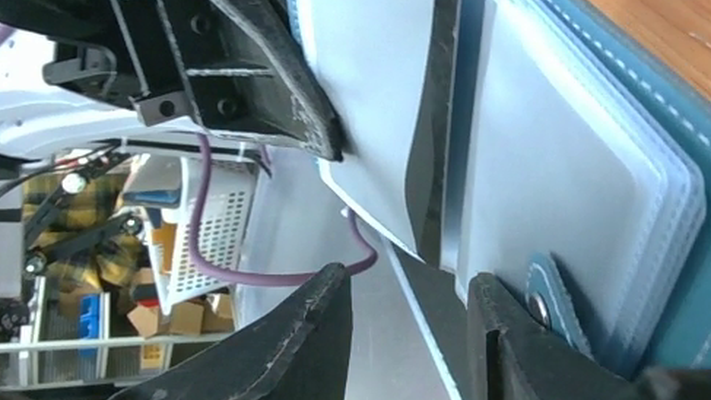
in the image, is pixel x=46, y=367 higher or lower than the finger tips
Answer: In the image, pixel x=46, y=367 appears lower than the finger tips.
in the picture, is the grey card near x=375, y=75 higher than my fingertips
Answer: Yes.
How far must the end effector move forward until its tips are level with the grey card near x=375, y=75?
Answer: The grey card near x=375, y=75 is 0.042m ahead.
